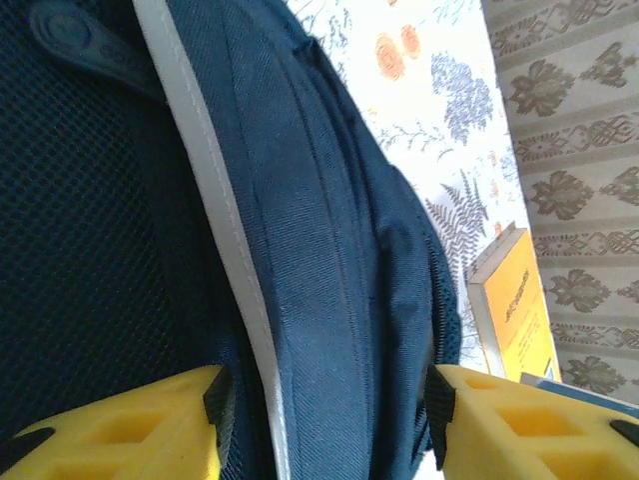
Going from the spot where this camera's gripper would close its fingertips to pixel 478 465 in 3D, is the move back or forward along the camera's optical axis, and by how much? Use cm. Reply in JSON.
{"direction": "back", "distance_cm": 3.1}

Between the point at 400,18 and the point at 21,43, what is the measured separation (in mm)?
293

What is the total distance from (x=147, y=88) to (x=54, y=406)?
73 mm

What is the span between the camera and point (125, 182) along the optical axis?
0.301 feet

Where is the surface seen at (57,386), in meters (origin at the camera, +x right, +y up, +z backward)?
(-0.055, -0.030, -0.079)

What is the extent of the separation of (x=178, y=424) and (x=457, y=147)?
352mm

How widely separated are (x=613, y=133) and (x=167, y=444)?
0.560 m

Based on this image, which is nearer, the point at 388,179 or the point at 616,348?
the point at 388,179

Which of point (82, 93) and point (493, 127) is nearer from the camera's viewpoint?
point (82, 93)

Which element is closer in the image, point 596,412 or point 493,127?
point 596,412

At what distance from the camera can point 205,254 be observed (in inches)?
3.93

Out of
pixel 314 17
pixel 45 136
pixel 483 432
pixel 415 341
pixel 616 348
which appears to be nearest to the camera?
pixel 483 432

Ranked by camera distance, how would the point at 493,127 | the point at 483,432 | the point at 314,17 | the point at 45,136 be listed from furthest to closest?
the point at 493,127 > the point at 314,17 > the point at 45,136 > the point at 483,432

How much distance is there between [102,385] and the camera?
0.085 meters

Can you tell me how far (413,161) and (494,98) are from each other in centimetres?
19.7

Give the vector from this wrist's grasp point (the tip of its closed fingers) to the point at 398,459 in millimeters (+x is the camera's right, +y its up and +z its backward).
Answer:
(32, -63, -79)

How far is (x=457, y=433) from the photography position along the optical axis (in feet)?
0.238

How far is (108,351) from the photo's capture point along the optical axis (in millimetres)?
86

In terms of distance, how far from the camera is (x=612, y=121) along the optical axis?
449 millimetres

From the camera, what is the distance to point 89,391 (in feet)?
0.272

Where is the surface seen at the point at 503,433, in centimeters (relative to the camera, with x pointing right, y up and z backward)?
(2.9, -3.0, -6.1)

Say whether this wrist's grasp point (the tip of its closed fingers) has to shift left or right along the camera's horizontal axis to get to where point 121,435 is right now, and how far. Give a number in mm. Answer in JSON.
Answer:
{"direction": "left", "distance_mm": 38}

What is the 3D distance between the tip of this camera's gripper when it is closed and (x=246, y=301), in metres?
0.028

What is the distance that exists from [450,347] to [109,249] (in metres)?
0.177

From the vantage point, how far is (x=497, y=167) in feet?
1.385

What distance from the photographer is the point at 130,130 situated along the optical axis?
0.093m

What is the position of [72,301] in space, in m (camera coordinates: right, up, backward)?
(-0.054, -0.013, -0.082)
